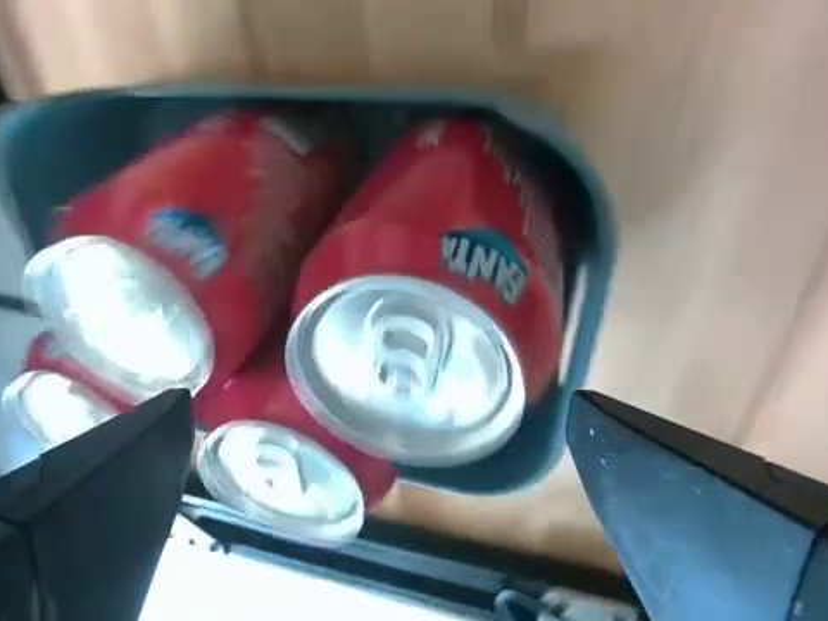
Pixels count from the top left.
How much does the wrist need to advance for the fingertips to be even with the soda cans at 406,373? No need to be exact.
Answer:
2 cm
